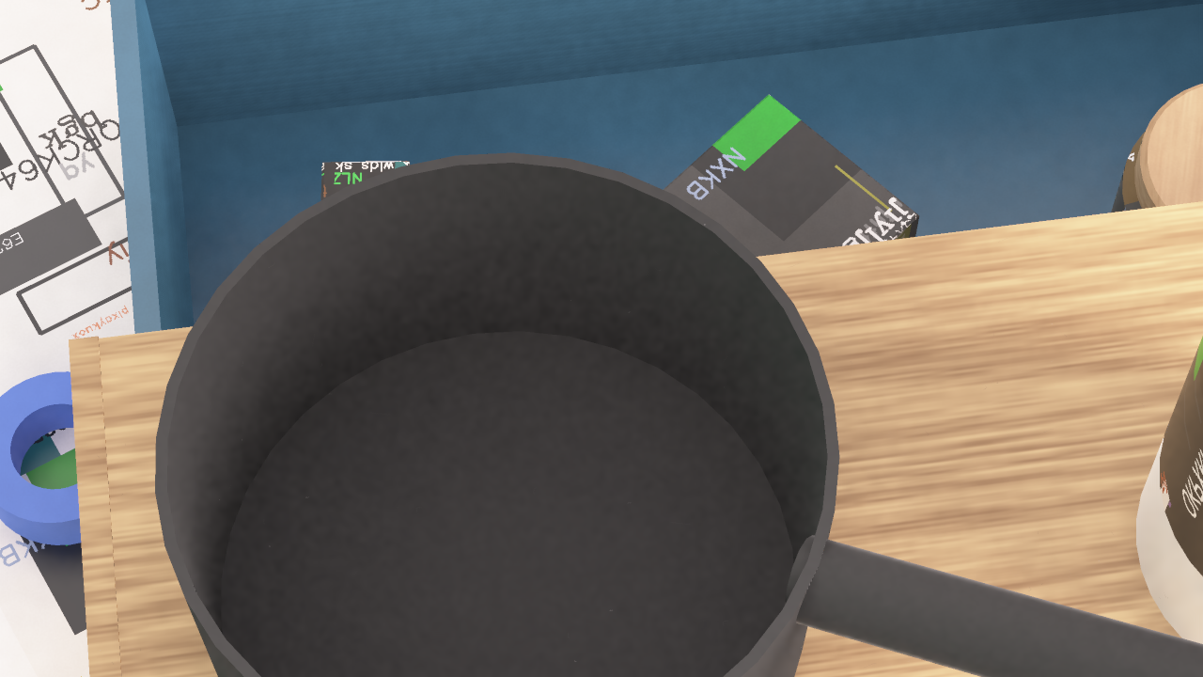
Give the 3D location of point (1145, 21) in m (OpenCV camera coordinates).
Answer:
(0.200, -0.117, 1.085)

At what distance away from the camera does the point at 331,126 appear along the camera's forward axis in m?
1.06

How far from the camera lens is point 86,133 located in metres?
1.08

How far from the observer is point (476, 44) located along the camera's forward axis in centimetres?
104.5

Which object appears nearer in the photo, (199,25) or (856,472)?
(856,472)

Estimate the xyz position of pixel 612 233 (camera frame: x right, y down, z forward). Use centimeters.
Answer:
(0.3, -2.8, 79.0)

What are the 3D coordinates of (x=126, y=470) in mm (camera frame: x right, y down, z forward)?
(-134, 37, 833)

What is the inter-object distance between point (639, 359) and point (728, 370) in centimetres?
4.2

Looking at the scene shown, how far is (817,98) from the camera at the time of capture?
1.07 meters

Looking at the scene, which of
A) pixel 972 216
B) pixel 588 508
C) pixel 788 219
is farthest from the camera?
pixel 972 216

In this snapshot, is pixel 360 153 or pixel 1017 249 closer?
pixel 1017 249

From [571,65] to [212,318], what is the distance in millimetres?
342

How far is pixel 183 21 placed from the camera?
1.01 meters

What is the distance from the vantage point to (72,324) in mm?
1042

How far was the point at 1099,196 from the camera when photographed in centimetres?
105.1

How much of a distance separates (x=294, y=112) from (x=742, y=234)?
20.2 centimetres

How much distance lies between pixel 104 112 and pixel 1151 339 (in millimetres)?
421

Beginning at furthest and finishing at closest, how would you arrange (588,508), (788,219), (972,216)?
(972,216) > (788,219) > (588,508)

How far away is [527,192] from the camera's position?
78.0 cm

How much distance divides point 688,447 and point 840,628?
4.95 inches

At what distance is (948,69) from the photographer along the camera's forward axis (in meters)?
1.08

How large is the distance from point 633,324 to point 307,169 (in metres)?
0.26
